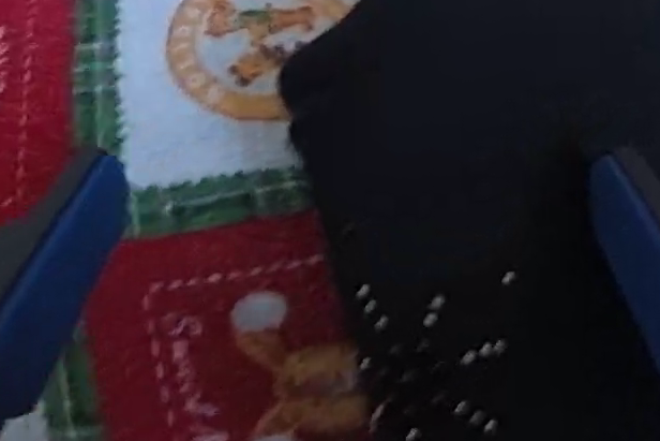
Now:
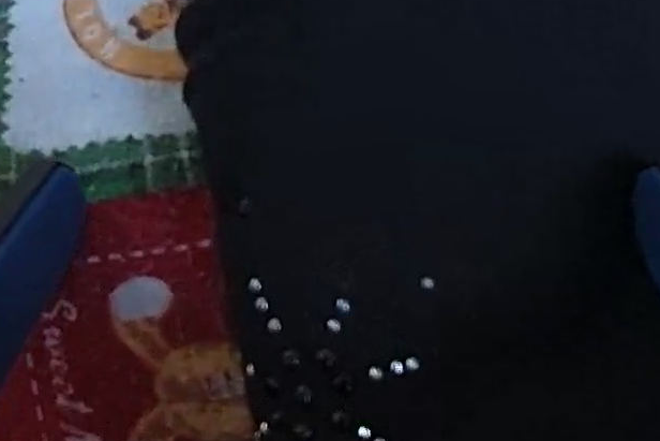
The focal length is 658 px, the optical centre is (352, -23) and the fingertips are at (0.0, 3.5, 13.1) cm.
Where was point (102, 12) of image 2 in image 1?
[203, 61]
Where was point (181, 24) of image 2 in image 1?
[285, 75]
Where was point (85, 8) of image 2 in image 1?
[186, 57]
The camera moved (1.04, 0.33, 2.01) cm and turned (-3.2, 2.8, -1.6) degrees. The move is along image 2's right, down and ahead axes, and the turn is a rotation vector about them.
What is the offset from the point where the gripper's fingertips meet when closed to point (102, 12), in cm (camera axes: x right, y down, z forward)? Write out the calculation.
Same point in image 1: (203, 61)
Lens distortion: too large to triangulate
Depth by eye ≈ 14.1 cm
Right of the camera ≈ -5.7 cm
Down from the camera ≈ 0.8 cm
Offset = (right, down, depth) - fingertips = (-5.7, 0.8, 14.1) - (0.0, 3.5, 13.1) = (-5.7, -2.7, 1.0) cm
Between the fingers? no
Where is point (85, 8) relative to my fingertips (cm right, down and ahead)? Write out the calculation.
Same point in image 1: (186, 57)
Lens distortion: too large to triangulate
Depth by eye ≈ 14.1 cm
Right of the camera ≈ -6.1 cm
Down from the camera ≈ 0.7 cm
Offset = (right, down, depth) - fingertips = (-6.1, 0.7, 14.1) - (0.0, 3.5, 13.1) = (-6.1, -2.8, 1.0) cm
Between the fingers? no
